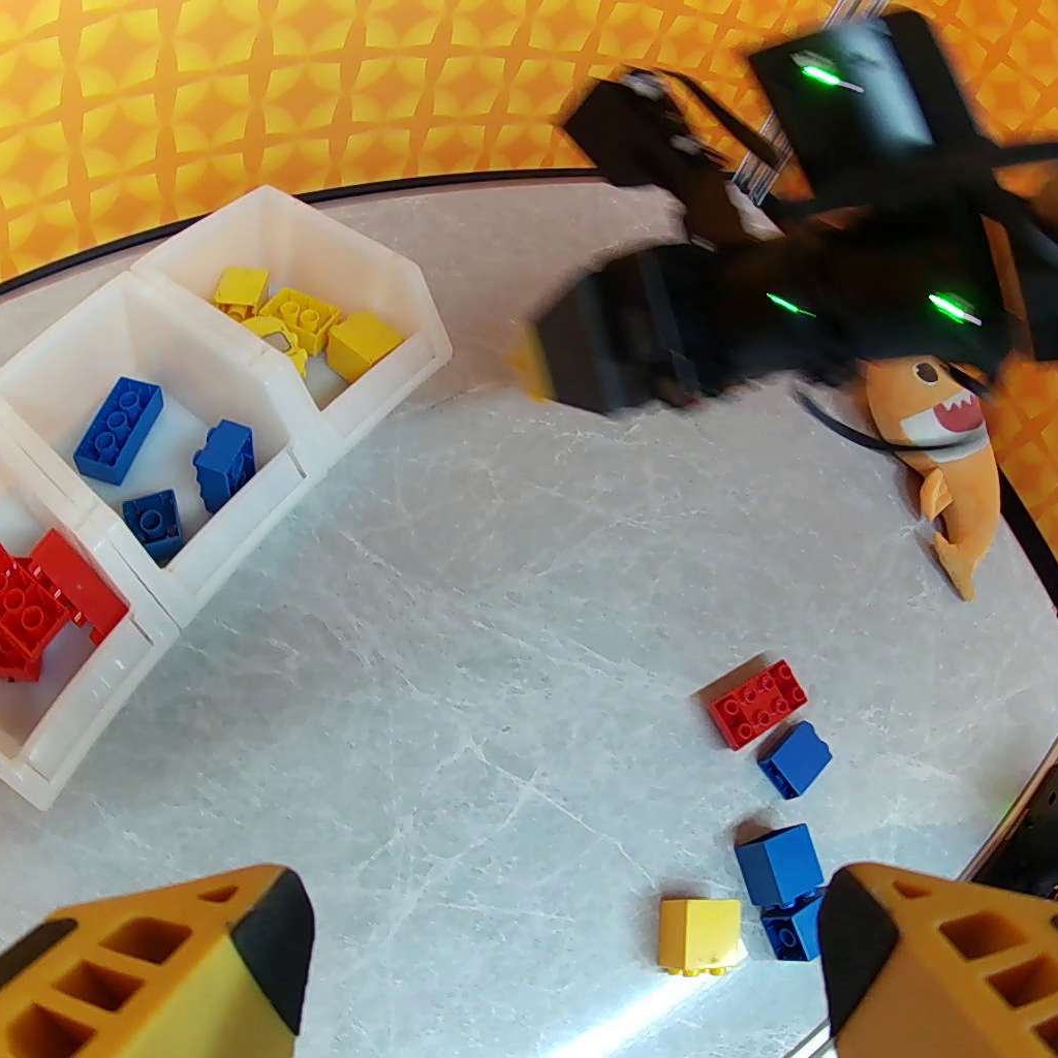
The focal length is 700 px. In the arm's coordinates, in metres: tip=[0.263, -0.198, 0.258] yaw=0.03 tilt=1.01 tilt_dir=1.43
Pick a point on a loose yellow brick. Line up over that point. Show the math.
Loose yellow brick: at (702, 935)
Where the gripper would land: (380, 892)
Error right in the image: about 0.154 m
Error up in the image: about -0.026 m
Image right, in the arm's axes = (cos(yaw), sin(yaw)) = (cos(0.03), sin(0.03)) = (1.000, 0.030)
Image up, in the arm's axes = (-sin(yaw), cos(yaw)) = (-0.030, 1.000)
Move = error right * image right + error up * image up = 0.154 * (1.000, 0.030) + (-0.026) * (-0.030, 1.000) = (0.155, -0.021) m
New position = tip + move = (0.263, -0.198) + (0.155, -0.021) = (0.418, -0.219) m
Distance to move = sqrt(0.155^2 + (-0.021)^2) = 0.156 m
Lined up to begin with (within 0.02 m)? 0.156 >= 0.02, so no
